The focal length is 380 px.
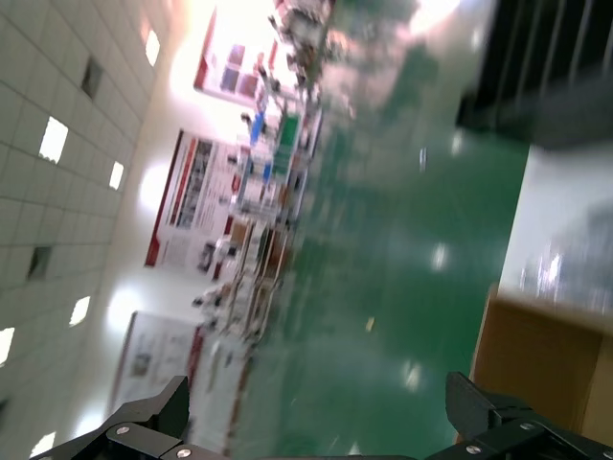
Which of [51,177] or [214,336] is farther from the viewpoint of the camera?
[214,336]

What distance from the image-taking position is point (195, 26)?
6.89 metres

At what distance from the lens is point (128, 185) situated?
6870mm

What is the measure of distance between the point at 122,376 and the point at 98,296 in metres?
1.49

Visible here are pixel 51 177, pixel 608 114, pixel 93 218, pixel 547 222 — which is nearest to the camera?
pixel 608 114

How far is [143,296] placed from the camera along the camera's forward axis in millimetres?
6879

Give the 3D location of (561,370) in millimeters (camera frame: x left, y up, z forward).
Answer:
(-284, -157, 410)

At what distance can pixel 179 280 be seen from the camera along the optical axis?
6.98 meters

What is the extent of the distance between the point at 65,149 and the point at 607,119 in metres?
5.71

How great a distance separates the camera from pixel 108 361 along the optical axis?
675.4cm

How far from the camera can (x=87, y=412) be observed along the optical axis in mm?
6698

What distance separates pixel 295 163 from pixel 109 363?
193.67 inches

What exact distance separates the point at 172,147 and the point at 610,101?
7284mm

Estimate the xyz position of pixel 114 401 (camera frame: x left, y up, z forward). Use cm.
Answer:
(341.7, -311.3, 670.7)

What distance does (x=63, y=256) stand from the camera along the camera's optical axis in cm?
541.0

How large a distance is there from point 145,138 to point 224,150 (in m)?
1.46

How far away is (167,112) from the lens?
6962mm

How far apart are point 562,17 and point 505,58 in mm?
86

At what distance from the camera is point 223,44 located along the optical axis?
694.5 centimetres

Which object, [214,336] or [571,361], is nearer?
[571,361]

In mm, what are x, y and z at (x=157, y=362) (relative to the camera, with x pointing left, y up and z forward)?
(2649, -2431, 6759)

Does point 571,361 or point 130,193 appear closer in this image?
point 571,361

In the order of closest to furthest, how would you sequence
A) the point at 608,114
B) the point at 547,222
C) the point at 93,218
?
1. the point at 608,114
2. the point at 547,222
3. the point at 93,218
